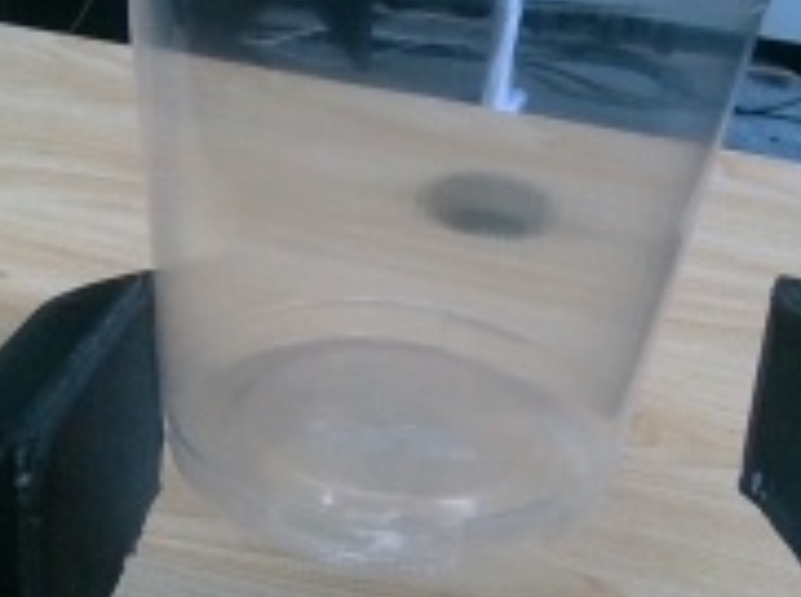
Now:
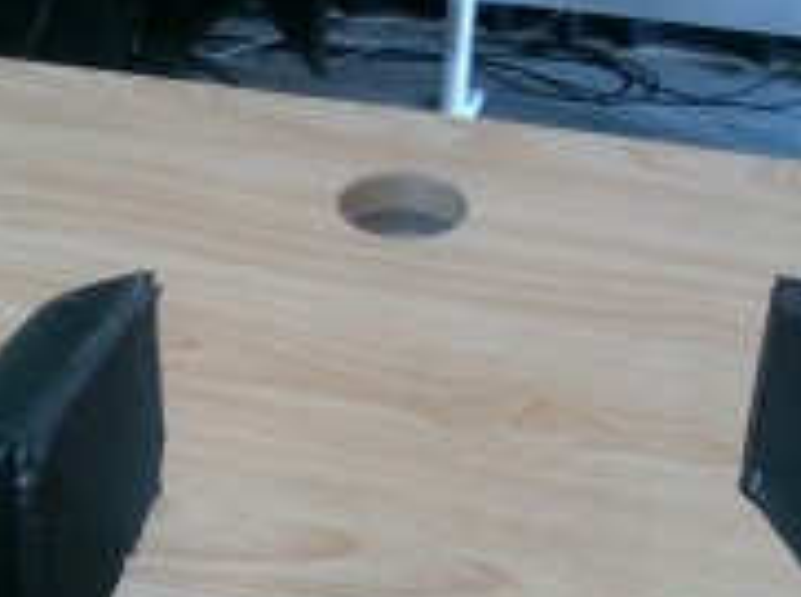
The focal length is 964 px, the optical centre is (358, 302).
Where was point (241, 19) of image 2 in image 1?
[284, 9]
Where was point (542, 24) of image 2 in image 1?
[586, 27]
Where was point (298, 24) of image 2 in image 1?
[345, 17]
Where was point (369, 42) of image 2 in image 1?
[410, 37]
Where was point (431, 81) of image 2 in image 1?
[472, 79]
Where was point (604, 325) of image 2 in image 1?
[701, 338]
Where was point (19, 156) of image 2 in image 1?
[99, 137]
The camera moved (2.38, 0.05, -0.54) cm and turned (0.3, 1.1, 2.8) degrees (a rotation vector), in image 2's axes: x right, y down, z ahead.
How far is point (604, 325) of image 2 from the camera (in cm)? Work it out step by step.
In image 1: (701, 338)
Lens distortion: small
Without the rotation = (701, 338) rotated by (-0.3, -1.1, -2.8) degrees = (682, 327)
Shift in x = 682 − 604 = 78 px
Pixels from centre = 682 − 358 = 324 px
Depth = (focal length × move right − pixels from centre × move ahead) / shift = (964 × 2.38 − 324 × (-0.54)) / 78 = (2294.32 − (-174.96)) / 78 = 2469.28 / 78 = 31.7 cm
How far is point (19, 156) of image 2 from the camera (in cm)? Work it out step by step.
In image 1: (99, 137)
Lens distortion: small
Without the rotation = (99, 137) rotated by (-0.3, -1.1, -2.8) degrees = (72, 155)
Shift in x = 72 − 19 = 53 px
Pixels from centre = 72 − 358 = -286 px
Depth = (focal length × move right − pixels from centre × move ahead) / shift = (964 × 2.38 − (-286) × (-0.54)) / 53 = (2294.32 − 154.44) / 53 = 2139.88 / 53 = 40.4 cm
